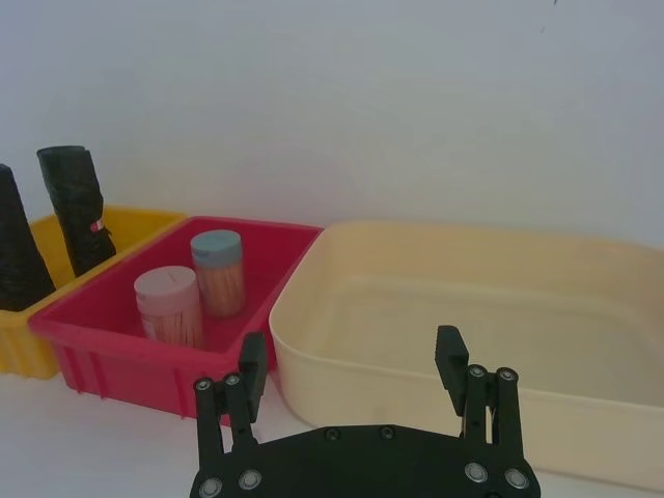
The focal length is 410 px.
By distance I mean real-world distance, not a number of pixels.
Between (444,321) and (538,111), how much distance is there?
0.694 feet

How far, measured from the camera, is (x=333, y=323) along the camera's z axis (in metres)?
0.381

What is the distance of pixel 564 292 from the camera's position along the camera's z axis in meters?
0.400

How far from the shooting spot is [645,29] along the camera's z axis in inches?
12.77

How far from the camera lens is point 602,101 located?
35.4 centimetres

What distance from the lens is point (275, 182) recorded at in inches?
18.76

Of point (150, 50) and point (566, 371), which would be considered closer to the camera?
point (566, 371)

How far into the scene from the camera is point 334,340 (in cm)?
36.2

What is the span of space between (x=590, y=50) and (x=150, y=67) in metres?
0.437

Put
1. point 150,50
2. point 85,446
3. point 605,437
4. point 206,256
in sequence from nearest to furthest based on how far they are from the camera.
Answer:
point 605,437
point 85,446
point 206,256
point 150,50

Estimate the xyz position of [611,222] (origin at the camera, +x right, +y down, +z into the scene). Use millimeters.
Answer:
(276, -26, 394)

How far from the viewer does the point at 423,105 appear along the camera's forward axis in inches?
15.64

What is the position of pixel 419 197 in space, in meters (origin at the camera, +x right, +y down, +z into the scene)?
(0.098, -0.056, 0.439)

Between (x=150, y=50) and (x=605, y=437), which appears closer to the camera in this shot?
(x=605, y=437)

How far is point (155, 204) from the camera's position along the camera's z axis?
0.536 metres

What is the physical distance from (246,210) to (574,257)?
14.11 inches

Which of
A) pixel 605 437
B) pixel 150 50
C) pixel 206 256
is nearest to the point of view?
pixel 605 437

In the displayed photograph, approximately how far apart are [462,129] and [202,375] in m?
0.320

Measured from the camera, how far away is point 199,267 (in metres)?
0.363

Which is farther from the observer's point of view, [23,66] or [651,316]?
[23,66]

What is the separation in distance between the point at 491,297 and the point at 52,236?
48.0 cm

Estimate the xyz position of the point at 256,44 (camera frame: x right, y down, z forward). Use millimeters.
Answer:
(-73, -209, 412)

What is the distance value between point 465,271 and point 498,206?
0.075m
